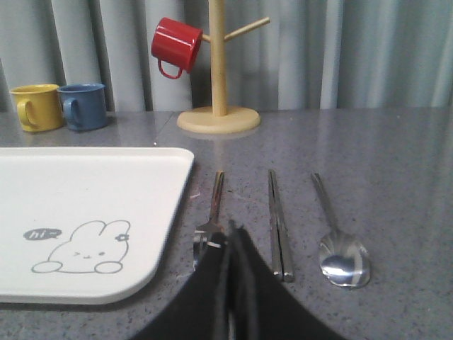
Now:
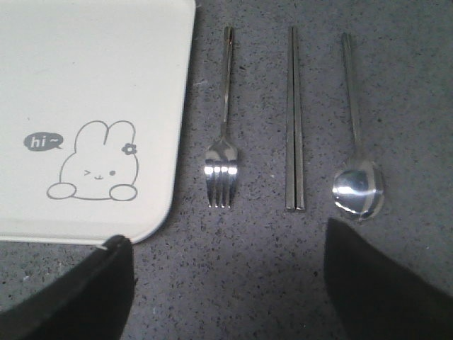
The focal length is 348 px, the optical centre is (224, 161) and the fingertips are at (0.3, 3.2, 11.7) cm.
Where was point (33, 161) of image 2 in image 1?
[27, 247]
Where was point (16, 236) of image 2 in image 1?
out of view
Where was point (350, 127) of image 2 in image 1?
[327, 223]
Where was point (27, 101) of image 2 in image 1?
[38, 210]
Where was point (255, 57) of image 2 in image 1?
[241, 186]
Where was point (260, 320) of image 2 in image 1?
out of view
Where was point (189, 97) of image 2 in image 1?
[183, 207]
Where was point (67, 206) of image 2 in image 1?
[49, 278]
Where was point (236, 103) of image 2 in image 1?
[225, 210]
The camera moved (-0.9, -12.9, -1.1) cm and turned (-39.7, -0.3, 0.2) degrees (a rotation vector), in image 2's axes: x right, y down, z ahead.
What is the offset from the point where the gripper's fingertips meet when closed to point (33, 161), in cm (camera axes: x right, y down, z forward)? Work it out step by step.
Match in image 1: (27, 247)
Lens distortion: small
Corrected for the turn = (27, 247) rotated by (39.7, 0.3, -0.2) degrees = (14, -6)
Disparity in y = -6 - 161 = -167 px
Pixels from centre = -6 - 161 = -167 px
Depth = (focal length * move down - pixels from centre * move ahead) / disparity = (348 * (-12.9) - (-167) * (-1.1)) / (-167) = (-4489.2 - 183.7) / (-167) = -4672.9 / (-167) = 28.0 cm
Right of the camera: about -15.2 cm
Down from the camera: about 0.0 cm
Offset = (right, down, depth) - fingertips = (-15.2, 0.0, 28.0) - (0.3, 3.2, 11.7) = (-15.5, -3.2, 16.3) cm
If I closed now, would that point be between the fingertips? no
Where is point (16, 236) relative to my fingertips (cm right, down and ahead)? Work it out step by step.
Match in image 1: out of view, so can't triangulate
Depth: about 23.9 cm
Right of the camera: about -14.1 cm
Down from the camera: about 5.1 cm
Offset = (right, down, depth) - fingertips = (-14.1, 5.1, 23.9) - (0.3, 3.2, 11.7) = (-14.4, 1.9, 12.2) cm
If I closed now, would that point be between the fingertips? no
